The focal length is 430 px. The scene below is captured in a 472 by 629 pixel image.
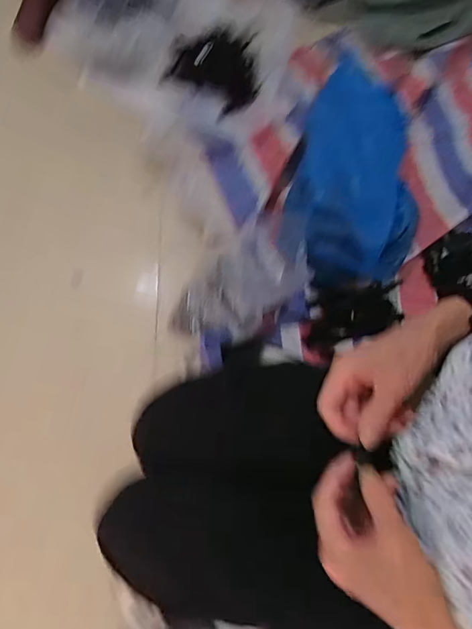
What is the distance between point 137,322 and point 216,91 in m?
0.66

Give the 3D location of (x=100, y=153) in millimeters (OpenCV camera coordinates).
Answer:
(-314, -373, 988)

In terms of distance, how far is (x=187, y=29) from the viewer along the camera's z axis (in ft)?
4.55

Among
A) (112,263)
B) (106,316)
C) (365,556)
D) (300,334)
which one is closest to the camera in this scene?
(365,556)

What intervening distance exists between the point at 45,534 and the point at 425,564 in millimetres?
806

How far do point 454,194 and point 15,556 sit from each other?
1237mm

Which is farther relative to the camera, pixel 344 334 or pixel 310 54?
pixel 310 54

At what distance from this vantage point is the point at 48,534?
34.25 inches

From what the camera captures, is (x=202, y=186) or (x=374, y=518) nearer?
(x=374, y=518)

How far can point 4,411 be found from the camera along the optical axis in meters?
0.91

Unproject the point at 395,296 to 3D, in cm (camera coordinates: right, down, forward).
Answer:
(33.5, -3.9, 89.4)

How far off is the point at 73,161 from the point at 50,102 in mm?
137

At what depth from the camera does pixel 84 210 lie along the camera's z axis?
111.0cm

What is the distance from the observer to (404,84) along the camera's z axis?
3.538 feet

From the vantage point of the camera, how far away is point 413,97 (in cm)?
107.1

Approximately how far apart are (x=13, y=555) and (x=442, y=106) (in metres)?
1.41

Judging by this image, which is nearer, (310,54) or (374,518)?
(374,518)

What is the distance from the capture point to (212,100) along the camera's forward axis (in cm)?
115.3

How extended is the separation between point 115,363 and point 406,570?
786mm

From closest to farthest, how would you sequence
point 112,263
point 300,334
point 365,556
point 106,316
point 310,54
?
1. point 365,556
2. point 300,334
3. point 106,316
4. point 310,54
5. point 112,263

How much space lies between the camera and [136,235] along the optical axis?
118.4 centimetres

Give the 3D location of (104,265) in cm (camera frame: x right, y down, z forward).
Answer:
(-38.0, -14.3, 123.3)

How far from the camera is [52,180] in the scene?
1043mm
